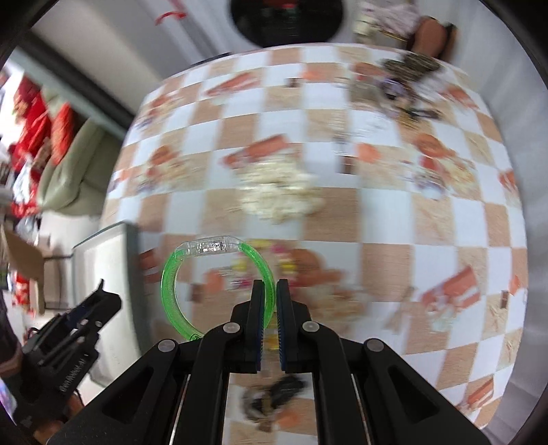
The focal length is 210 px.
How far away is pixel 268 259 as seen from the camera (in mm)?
237

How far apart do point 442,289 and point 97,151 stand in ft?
4.247

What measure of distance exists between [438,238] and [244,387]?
298mm

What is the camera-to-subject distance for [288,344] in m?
0.068

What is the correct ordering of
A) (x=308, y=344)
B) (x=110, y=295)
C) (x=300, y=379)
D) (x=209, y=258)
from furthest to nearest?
(x=209, y=258) → (x=300, y=379) → (x=110, y=295) → (x=308, y=344)

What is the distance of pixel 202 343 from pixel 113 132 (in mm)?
1169

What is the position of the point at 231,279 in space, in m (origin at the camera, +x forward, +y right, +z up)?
(0.244, -0.045, -0.054)

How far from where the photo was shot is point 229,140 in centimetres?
28.6

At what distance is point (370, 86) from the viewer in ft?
0.719

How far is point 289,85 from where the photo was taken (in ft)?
0.924

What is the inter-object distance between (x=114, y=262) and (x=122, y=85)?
0.854 m

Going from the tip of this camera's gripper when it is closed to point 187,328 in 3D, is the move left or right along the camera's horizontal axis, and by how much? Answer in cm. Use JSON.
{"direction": "left", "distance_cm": 5.6}

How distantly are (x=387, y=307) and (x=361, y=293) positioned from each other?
36 mm

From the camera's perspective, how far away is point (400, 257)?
199 millimetres

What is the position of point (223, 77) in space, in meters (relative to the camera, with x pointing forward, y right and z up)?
(0.323, -0.089, 0.306)

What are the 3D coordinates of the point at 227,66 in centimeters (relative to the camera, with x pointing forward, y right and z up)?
(32.8, -8.6, 34.5)

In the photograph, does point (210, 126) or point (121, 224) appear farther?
point (210, 126)

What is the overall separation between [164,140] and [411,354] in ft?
1.637

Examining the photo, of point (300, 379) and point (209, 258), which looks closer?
point (300, 379)

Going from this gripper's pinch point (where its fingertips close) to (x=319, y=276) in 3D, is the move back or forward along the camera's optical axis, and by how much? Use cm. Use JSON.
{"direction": "forward", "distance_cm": 9.0}

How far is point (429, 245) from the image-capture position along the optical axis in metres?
0.191

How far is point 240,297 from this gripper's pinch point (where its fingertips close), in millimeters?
118

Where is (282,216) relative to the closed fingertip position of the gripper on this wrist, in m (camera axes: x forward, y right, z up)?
(0.073, 0.012, 0.053)

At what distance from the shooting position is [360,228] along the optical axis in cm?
21.8

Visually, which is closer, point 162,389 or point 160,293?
point 162,389

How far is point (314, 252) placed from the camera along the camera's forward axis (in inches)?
8.89

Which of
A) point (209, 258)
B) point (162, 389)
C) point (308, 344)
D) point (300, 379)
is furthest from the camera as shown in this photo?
point (209, 258)
